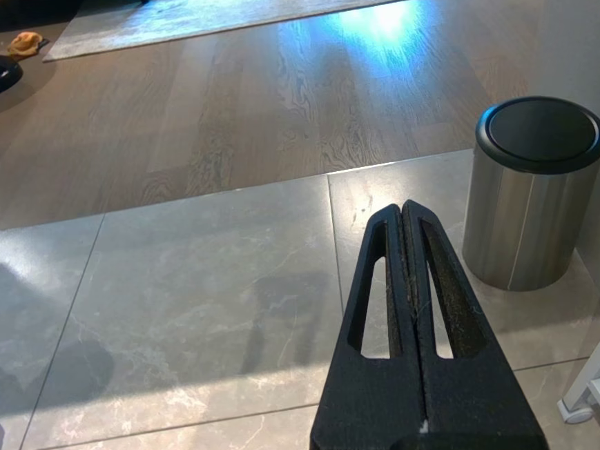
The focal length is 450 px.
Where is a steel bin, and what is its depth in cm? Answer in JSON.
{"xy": [529, 192], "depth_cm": 69.6}
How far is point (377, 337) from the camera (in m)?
0.832
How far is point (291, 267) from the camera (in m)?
0.970
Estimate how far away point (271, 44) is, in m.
1.671
